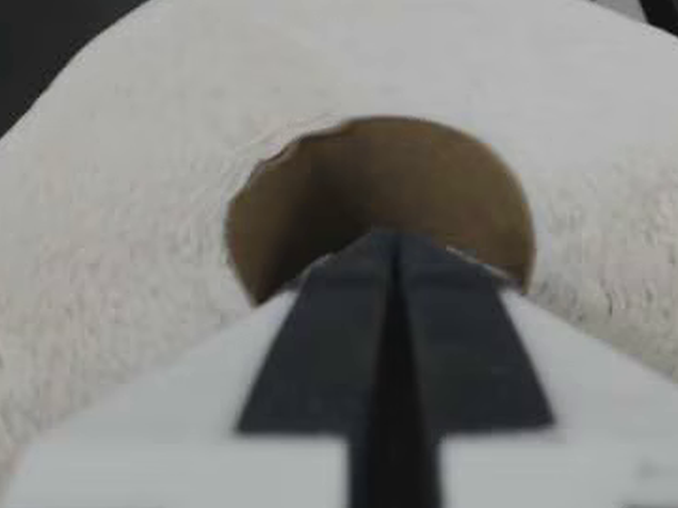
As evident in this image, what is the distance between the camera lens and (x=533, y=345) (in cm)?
8.5

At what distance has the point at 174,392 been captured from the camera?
0.259ft

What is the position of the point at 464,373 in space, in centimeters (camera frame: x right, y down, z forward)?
(0.8, 0.8, 8.0)

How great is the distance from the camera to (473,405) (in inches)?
2.97

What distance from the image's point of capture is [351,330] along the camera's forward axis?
0.089 meters

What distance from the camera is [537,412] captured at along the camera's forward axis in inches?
2.92

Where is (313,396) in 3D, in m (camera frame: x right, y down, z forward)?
(-0.002, 0.009, 0.078)

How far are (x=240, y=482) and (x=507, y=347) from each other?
25 millimetres

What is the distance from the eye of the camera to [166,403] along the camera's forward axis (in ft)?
0.253

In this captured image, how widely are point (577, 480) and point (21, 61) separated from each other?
1.481 ft

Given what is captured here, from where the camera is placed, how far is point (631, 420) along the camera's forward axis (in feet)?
0.239

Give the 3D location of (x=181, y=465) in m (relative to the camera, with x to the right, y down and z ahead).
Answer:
(-0.009, 0.012, 0.069)

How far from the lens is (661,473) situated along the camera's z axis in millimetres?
67

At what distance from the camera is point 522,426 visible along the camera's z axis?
0.072 m
